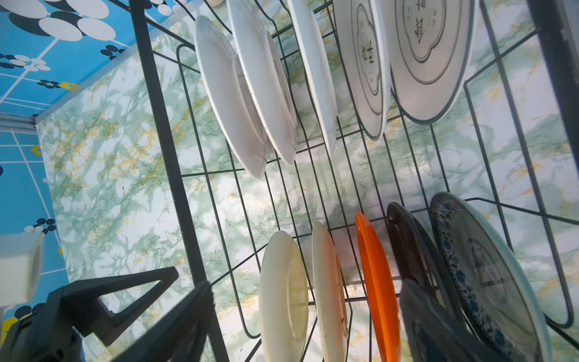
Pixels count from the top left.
The cream plates near (281,288) is how far from the camera in cm? Answer in JSON.
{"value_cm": 19.5}
Is the cream plates near (281,288) to the gripper's left or to its right? Answer in JSON.
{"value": "left"}
